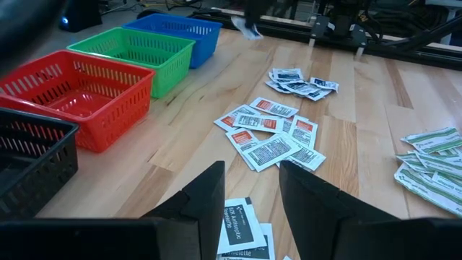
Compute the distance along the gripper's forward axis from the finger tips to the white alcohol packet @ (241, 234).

5.3 centimetres.

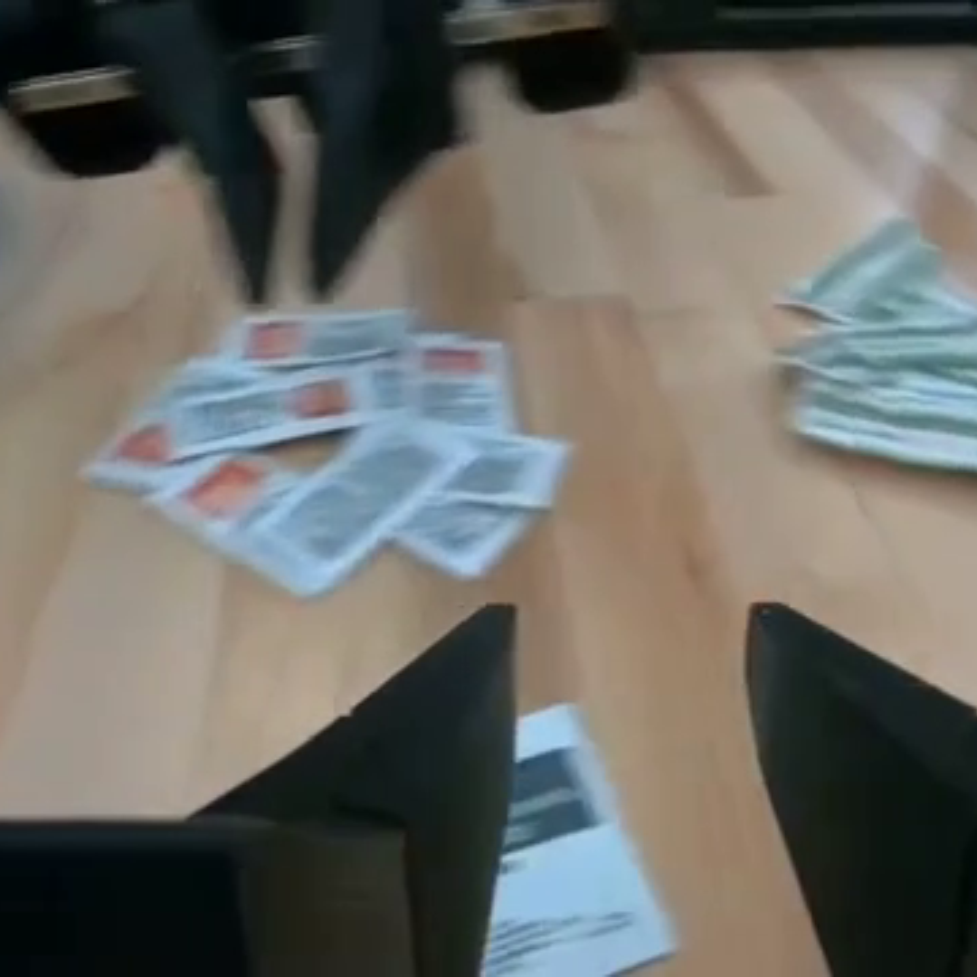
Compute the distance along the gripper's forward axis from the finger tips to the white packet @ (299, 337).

21.3 centimetres.

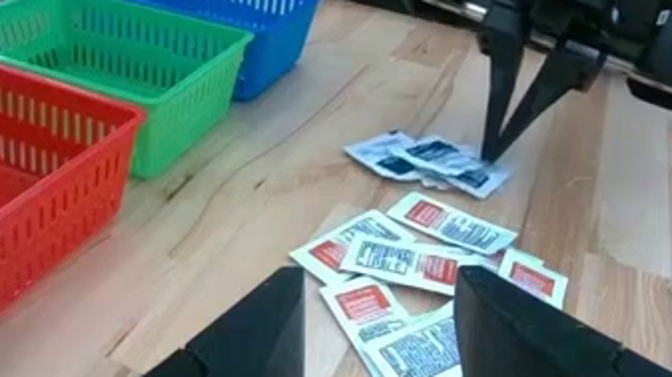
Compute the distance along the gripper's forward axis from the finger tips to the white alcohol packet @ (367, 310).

15.5 centimetres.

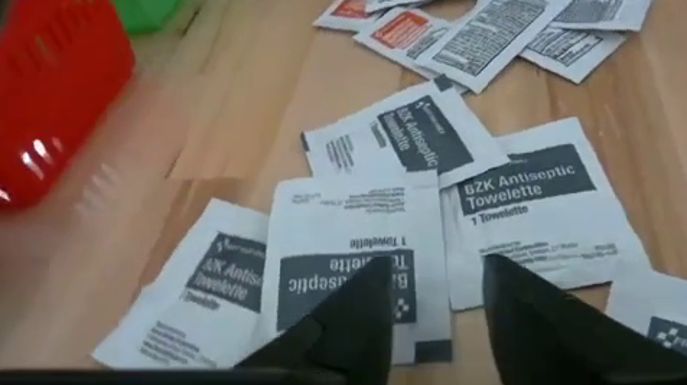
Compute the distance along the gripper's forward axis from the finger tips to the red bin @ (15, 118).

6.3 centimetres.

